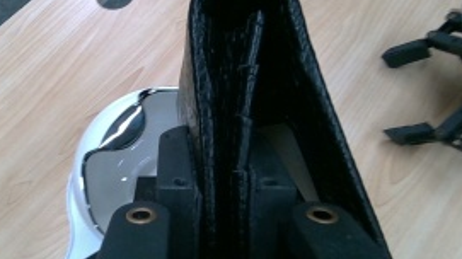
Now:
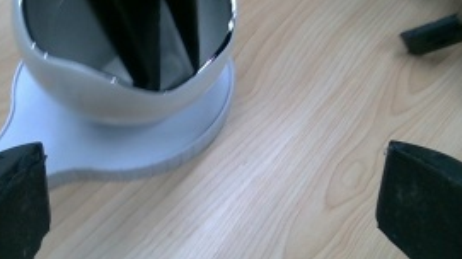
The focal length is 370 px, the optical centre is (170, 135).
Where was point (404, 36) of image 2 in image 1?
[388, 132]
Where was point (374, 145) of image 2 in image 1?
hidden
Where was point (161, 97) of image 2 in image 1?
hidden
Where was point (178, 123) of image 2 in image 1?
hidden
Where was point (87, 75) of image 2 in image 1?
hidden
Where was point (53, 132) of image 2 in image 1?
hidden
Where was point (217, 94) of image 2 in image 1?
hidden
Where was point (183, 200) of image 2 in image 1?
out of view
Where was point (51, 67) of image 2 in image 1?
hidden
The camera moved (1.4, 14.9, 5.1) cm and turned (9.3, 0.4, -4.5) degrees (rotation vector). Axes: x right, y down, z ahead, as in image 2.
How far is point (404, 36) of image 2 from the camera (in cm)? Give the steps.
In image 1: (388, 132)
Lens distortion: small
Corrected for the turn = (388, 132) rotated by (-9.3, -0.4, 4.5) degrees = (385, 210)
Disparity in y = 210 - 36 = 174 px
Pixels from centre = 210 - 135 = 75 px
Depth = (focal length · move down - pixels from centre · move ahead) / disparity = (370 · 14.9 - 75 · 5.1) / 174 = (5513 - 382.5) / 174 = 5130.5 / 174 = 29.5 cm
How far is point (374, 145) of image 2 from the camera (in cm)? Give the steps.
In image 1: hidden, so can't triangulate
Estimated depth ≈ 25.5 cm
